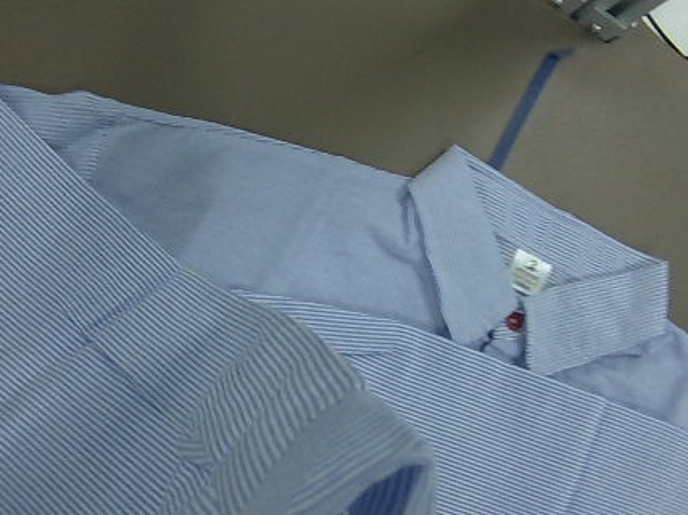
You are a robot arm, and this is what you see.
How far is the surface at <223, 469> away from the surface at <116, 388>?
Answer:
It comes to 20.3 centimetres.
Quick one: how much further out is the surface at <508, 482> than the surface at <223, 469>?
Answer:
About 24.1 centimetres.
ok so the surface at <535, 105> and the surface at <116, 388>, which one is further away from the camera in this shot
Answer:
It's the surface at <535, 105>.
Tell me how far into the scene the surface at <314, 179> sits, measured from the camera.
Answer:
45.2 centimetres or so.
Say the depth of the surface at <439, 321>.
Answer:
About 46.3 centimetres.
Say how far the surface at <190, 346> is from the surface at <535, 105>.
Answer:
I get 27.6 centimetres.
From the camera, how far is the surface at <190, 346>?
Answer:
Roughly 41.5 centimetres from the viewpoint.
For the log: distance between the surface at <314, 179> and the surface at <508, 482>?
Answer:
Looks like 22.1 centimetres.
